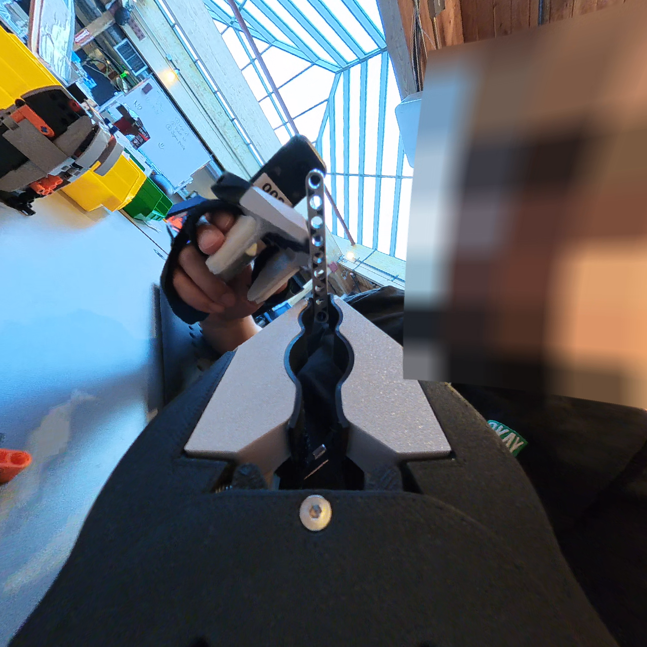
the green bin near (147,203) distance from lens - 73 centimetres
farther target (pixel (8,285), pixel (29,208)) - pixel (29,208)
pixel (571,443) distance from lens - 26 centimetres
